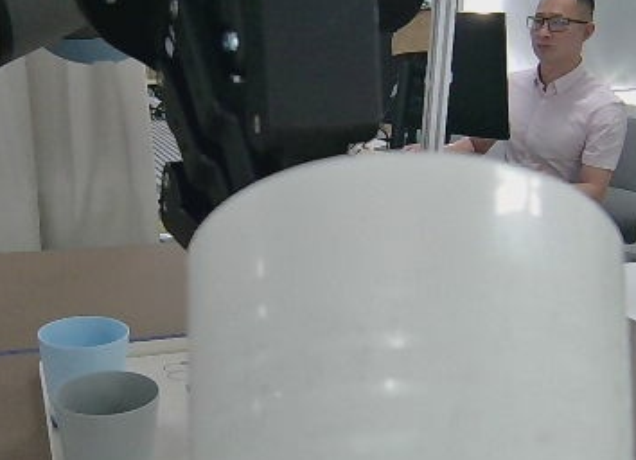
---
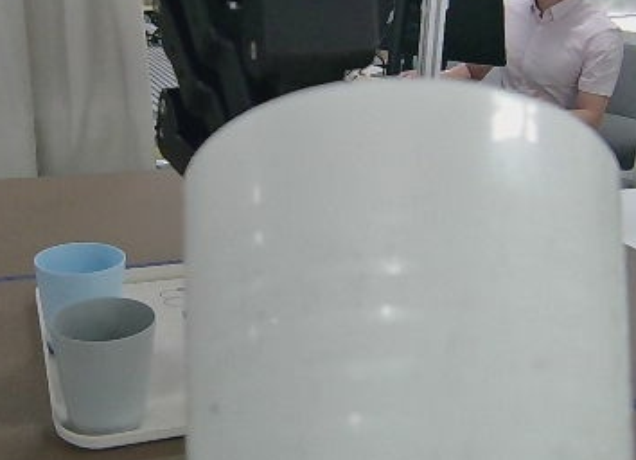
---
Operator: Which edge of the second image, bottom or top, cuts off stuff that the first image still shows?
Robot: Top
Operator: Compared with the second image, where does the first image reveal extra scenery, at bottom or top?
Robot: Top
